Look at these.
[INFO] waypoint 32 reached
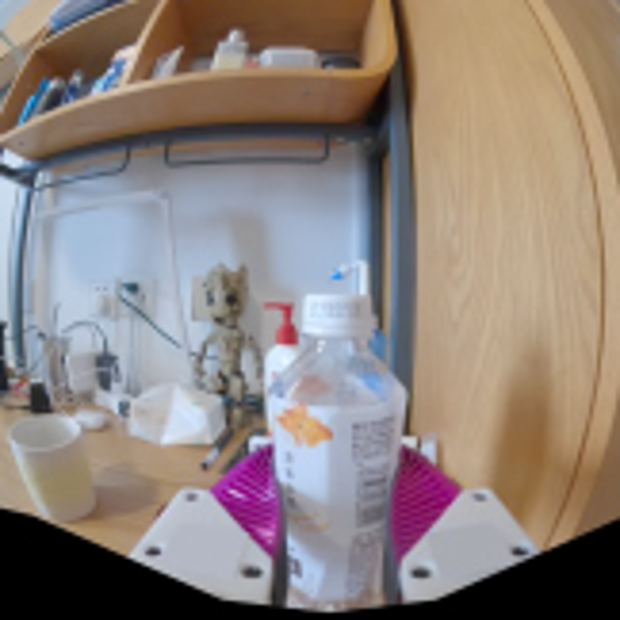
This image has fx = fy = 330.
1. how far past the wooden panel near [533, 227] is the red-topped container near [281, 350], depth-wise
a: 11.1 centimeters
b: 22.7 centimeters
b
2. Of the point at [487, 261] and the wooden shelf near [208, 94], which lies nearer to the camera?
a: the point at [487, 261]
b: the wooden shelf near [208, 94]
a
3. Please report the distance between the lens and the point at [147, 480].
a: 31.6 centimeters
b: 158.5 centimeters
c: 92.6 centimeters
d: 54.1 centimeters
a
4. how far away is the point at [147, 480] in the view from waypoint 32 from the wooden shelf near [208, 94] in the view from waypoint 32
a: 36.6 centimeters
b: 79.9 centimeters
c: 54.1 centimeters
c
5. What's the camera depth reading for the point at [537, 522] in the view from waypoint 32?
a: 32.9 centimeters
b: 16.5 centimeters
b
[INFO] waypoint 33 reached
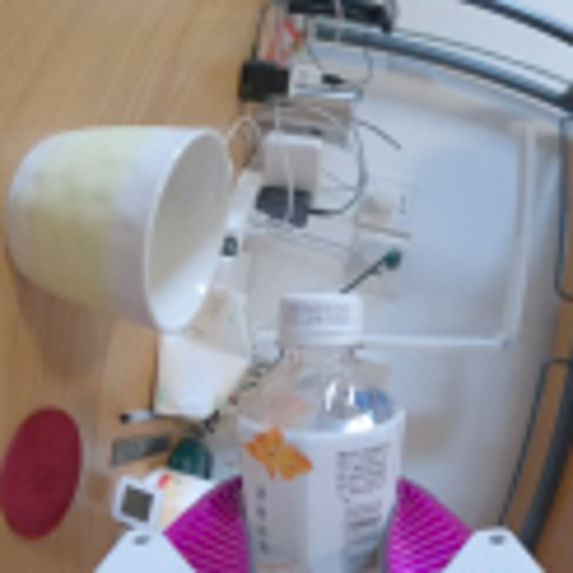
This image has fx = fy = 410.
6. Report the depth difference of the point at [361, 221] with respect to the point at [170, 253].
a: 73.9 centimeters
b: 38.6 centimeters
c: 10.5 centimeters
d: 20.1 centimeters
b
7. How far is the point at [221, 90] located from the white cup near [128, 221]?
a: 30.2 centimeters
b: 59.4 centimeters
a
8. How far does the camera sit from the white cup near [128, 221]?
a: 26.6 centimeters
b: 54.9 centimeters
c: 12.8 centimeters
c
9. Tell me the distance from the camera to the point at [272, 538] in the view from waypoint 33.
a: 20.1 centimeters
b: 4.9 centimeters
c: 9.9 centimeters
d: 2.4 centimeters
c
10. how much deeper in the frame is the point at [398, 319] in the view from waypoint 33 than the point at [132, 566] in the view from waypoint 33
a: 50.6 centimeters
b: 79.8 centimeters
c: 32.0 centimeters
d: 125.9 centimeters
a
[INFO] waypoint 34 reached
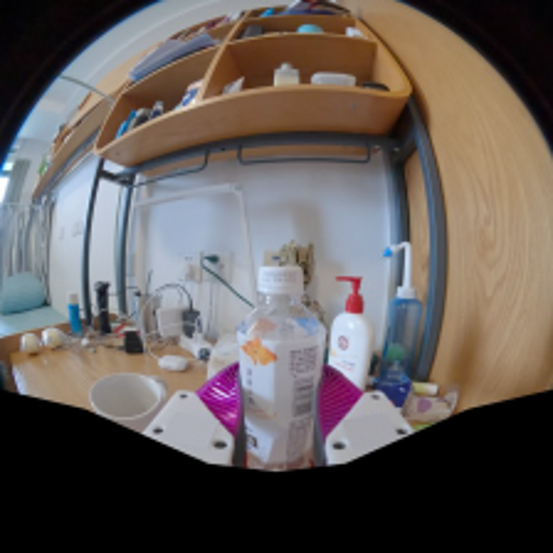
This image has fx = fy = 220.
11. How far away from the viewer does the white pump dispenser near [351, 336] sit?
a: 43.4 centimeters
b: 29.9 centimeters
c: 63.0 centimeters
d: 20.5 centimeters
b
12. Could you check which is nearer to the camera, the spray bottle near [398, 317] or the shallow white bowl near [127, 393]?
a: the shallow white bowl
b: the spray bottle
a
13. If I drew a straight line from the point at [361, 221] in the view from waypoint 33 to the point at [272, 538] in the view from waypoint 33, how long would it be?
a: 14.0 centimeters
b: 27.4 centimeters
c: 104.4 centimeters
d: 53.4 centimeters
d
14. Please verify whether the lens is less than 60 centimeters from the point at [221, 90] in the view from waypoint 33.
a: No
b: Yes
b
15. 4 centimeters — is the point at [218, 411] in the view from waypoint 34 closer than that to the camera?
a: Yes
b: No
b
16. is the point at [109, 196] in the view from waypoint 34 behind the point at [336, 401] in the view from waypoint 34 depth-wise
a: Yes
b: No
a
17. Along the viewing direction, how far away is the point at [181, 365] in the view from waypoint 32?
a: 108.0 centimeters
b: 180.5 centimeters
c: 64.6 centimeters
c
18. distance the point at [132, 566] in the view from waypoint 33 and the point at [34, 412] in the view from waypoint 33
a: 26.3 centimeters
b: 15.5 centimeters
b
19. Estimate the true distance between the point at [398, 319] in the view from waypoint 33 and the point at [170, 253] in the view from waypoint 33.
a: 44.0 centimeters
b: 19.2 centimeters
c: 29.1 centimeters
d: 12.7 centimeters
a
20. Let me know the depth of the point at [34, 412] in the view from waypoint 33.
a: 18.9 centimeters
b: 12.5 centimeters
a
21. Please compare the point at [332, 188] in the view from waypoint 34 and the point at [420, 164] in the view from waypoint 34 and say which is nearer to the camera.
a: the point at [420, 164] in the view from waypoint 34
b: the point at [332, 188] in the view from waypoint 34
a
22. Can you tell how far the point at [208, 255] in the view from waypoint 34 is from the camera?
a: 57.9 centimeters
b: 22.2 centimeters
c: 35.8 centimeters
a
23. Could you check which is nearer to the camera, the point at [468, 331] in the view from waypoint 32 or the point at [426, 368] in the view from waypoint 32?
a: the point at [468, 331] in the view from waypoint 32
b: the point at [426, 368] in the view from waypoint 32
a
